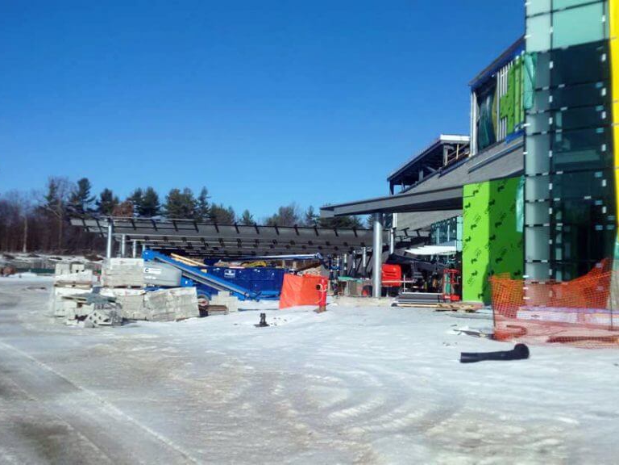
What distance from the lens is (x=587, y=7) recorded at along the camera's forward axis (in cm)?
2117

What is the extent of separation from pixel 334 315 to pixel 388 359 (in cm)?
885

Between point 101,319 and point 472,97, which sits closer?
point 101,319

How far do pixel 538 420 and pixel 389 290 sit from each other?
26770mm

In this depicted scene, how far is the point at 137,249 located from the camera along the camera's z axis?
57196 mm

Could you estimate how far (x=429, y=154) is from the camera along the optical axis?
182 feet

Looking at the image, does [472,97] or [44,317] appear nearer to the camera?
[44,317]

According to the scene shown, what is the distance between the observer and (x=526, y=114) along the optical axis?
22.4m

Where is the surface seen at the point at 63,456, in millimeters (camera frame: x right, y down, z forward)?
(-2206, 2006, 5617)

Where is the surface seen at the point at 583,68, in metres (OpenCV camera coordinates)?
(9.53, -5.71, 21.30)

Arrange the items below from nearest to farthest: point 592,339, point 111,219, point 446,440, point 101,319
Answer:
point 446,440, point 592,339, point 101,319, point 111,219

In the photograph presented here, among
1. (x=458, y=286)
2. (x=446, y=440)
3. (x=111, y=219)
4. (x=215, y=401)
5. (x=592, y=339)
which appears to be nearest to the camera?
(x=446, y=440)

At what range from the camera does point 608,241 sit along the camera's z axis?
20.3 m

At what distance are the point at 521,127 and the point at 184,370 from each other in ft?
88.4

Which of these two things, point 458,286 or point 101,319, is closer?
point 101,319

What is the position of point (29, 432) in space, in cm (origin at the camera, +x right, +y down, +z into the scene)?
(-287, 205, 644)

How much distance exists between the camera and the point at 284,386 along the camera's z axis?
9.19 meters

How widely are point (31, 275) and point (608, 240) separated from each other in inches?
2522

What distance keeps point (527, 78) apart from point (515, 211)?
219 inches

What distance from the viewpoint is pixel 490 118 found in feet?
135

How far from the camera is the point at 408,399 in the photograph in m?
8.18

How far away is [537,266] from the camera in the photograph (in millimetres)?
21760

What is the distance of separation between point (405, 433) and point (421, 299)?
17432 millimetres
